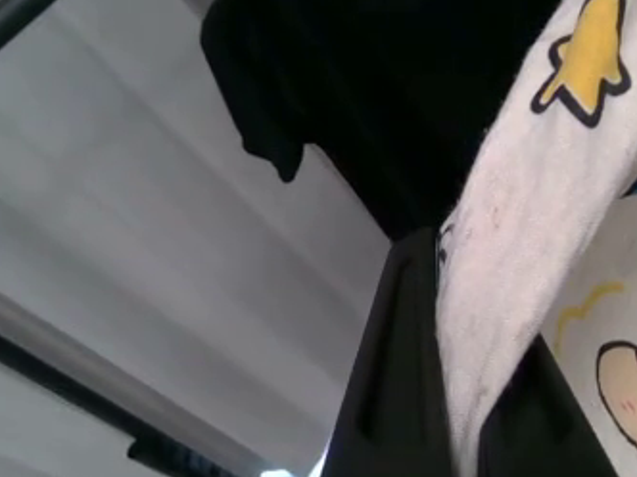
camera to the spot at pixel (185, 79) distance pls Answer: 0.911 m.
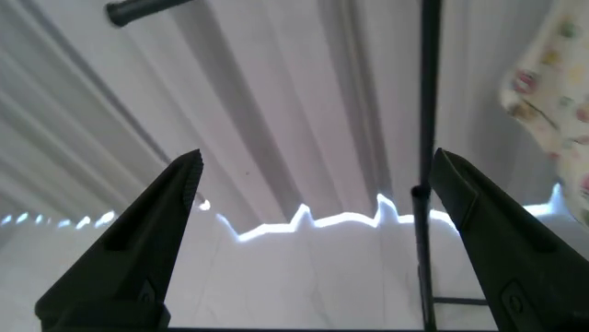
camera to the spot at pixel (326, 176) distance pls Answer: 1.077 m.
